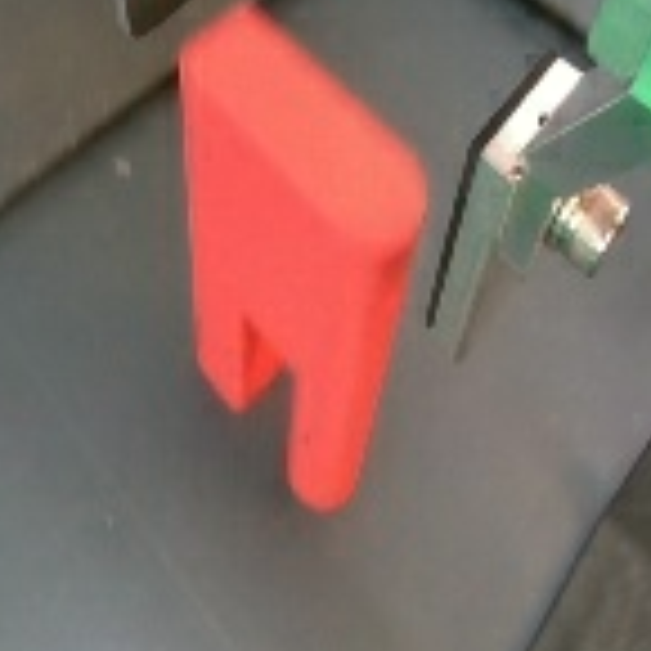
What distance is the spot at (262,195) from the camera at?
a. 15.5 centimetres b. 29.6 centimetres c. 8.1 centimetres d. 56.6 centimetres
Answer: a
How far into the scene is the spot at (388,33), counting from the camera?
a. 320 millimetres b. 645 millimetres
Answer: a
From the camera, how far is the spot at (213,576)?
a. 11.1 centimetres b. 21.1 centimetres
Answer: b
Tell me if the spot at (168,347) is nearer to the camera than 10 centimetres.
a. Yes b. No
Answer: b
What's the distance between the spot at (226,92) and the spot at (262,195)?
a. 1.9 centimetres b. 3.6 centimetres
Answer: a
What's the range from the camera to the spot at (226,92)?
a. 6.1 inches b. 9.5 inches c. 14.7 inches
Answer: a
